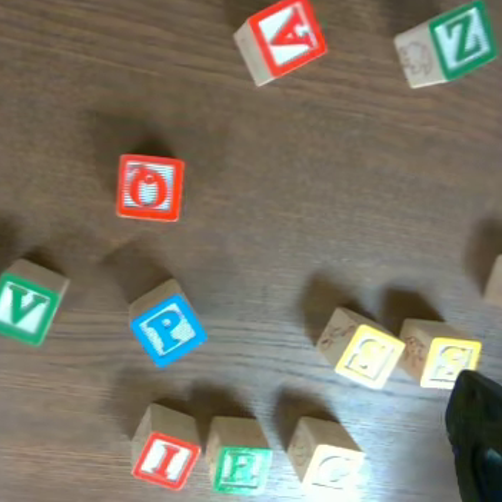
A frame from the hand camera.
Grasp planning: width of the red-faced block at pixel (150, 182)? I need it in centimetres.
roughly 3 cm
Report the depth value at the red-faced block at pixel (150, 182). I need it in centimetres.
roughly 22 cm
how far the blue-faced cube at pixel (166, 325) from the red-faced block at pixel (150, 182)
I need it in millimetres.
roughly 73 mm
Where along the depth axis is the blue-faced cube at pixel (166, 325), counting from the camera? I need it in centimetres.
roughly 24 cm
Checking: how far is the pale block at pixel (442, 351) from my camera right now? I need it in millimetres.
roughly 260 mm
